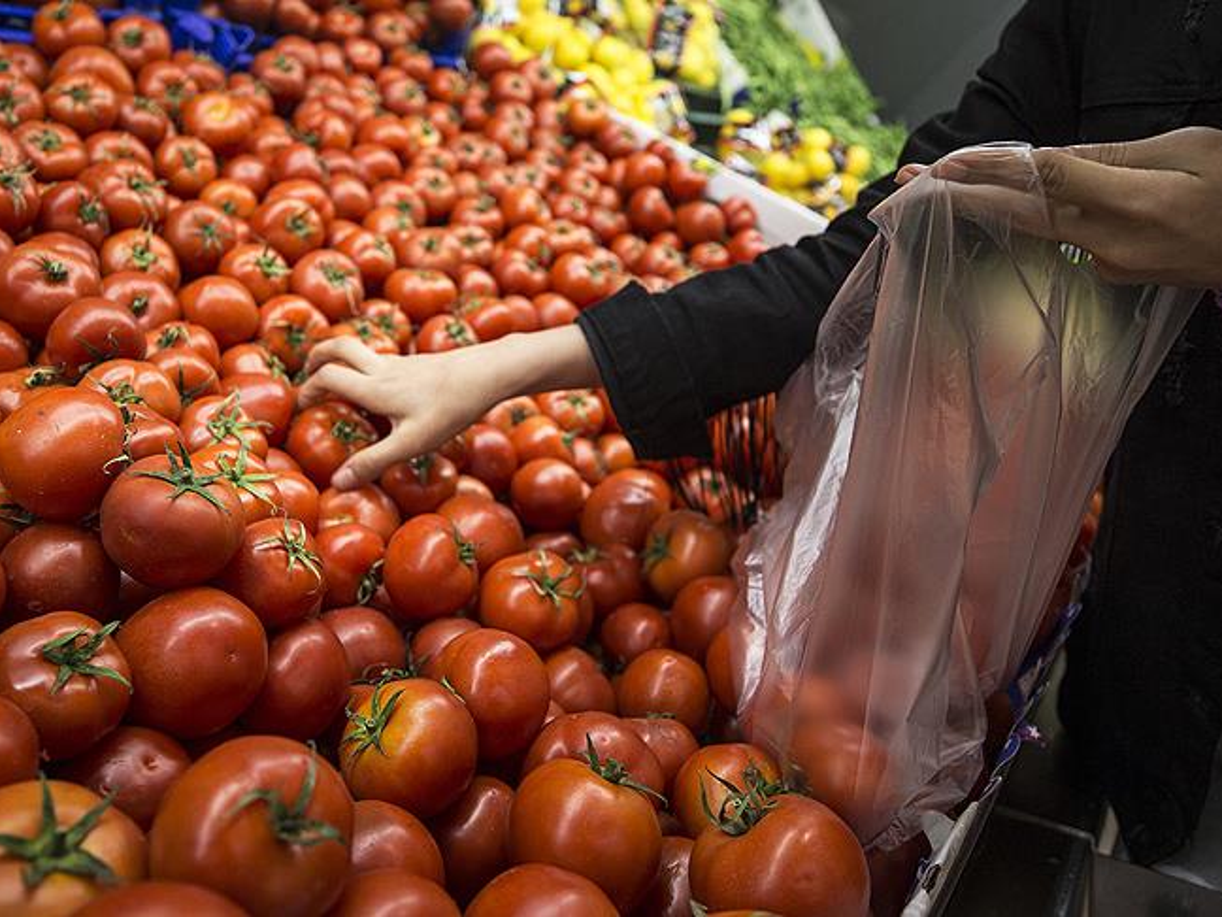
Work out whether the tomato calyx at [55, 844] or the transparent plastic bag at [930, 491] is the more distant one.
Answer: the transparent plastic bag
